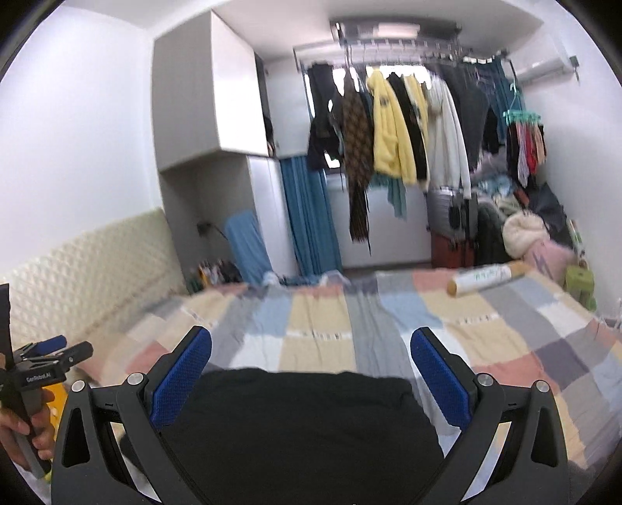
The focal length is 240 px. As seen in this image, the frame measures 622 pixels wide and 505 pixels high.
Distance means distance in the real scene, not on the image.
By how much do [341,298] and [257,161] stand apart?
114.2cm

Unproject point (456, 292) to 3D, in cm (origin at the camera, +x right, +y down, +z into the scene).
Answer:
(53.7, 12.2, 74.0)

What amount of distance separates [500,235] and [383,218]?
1134mm

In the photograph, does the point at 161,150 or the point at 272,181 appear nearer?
the point at 161,150

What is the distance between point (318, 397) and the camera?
0.368 meters

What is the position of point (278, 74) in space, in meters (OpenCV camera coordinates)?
(-0.273, -1.711, 1.720)

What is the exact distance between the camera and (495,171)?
4.600 ft

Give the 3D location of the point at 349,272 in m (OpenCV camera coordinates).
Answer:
(0.416, 0.136, 2.387)

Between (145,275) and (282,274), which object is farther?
(282,274)

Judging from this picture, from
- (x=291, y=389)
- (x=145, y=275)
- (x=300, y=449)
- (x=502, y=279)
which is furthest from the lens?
(x=145, y=275)

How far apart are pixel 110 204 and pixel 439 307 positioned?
4.982 feet

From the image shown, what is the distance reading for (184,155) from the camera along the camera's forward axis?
3.515ft

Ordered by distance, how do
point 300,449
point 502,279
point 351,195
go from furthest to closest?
point 351,195, point 502,279, point 300,449

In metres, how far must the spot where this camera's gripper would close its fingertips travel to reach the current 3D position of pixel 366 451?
0.276

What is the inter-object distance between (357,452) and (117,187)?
1413mm

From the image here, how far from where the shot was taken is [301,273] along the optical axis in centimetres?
238.2

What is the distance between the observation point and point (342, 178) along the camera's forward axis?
6.992 ft

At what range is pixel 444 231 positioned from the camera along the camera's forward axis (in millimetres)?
1796

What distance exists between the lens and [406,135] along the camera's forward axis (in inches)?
41.17

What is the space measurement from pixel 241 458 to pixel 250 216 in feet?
4.312

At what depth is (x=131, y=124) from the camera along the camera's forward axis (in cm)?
93.4

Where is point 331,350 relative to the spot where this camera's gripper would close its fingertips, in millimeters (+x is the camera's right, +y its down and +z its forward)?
(65, 230, 528)

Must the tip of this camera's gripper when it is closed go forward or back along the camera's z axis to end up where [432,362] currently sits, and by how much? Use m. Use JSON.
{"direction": "back", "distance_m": 0.045}

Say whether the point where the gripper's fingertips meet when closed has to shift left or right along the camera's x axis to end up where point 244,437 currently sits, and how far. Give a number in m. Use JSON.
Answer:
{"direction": "left", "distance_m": 0.098}

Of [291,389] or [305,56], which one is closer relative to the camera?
[291,389]

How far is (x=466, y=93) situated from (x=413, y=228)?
1.453 meters

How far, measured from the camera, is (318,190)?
212.9 centimetres
